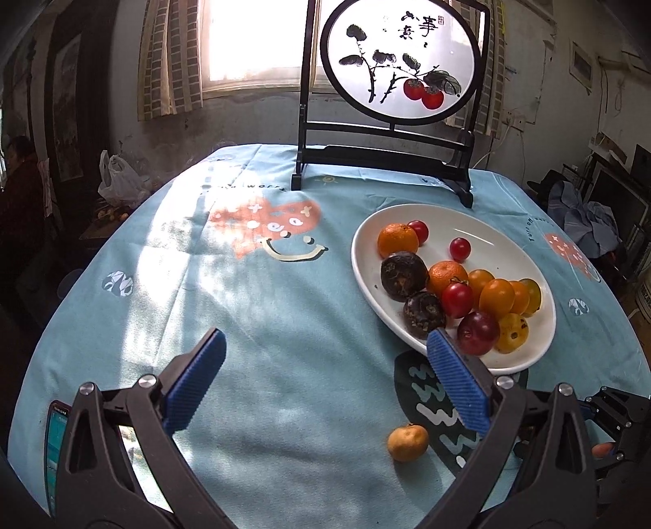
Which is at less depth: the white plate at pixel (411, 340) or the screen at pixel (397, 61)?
the white plate

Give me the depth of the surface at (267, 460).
approx. 4.8 inches

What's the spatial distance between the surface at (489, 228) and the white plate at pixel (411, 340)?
approx. 9.9 inches

